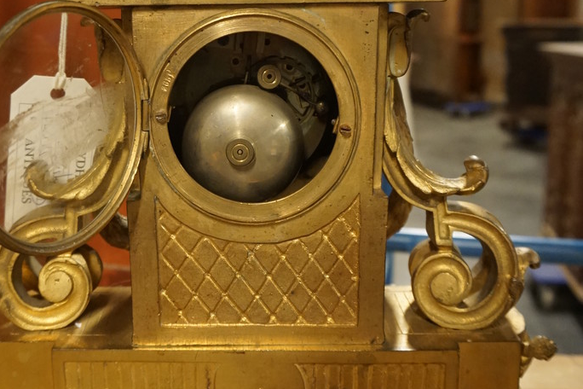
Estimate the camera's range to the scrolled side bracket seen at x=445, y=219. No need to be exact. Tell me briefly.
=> It's roughly 36 centimetres from the lens.
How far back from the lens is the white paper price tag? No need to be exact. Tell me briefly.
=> Its depth is about 38 centimetres.
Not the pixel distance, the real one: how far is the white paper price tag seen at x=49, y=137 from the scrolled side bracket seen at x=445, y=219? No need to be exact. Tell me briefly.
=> Best guess: 20 centimetres.
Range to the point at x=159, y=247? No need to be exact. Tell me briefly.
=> Maybe 35 centimetres.
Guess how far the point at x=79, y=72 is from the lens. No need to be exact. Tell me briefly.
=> Looks like 38 centimetres.
